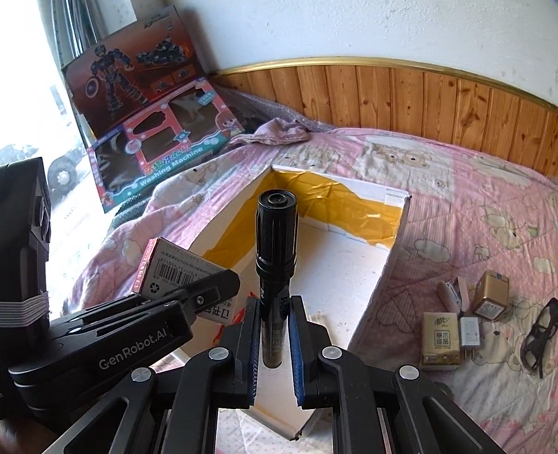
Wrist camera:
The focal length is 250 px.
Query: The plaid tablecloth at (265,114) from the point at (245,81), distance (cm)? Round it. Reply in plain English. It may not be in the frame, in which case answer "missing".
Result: missing
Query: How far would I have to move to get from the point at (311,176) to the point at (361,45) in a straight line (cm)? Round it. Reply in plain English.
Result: It comes to 46 cm.
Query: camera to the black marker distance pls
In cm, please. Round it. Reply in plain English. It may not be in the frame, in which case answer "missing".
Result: 9 cm.
